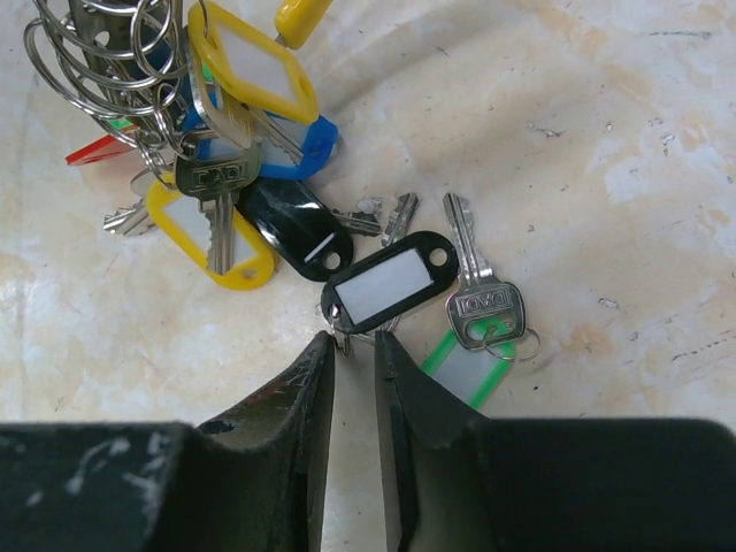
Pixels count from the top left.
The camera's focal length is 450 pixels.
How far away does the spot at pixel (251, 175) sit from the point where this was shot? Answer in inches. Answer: 5.3
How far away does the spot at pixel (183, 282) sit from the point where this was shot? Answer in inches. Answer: 6.4
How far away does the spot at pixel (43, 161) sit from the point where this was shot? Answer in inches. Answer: 6.7
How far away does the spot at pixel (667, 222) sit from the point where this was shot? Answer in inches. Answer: 5.8
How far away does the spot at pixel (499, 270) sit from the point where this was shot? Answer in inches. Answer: 6.0
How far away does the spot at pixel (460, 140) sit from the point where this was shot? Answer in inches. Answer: 6.2
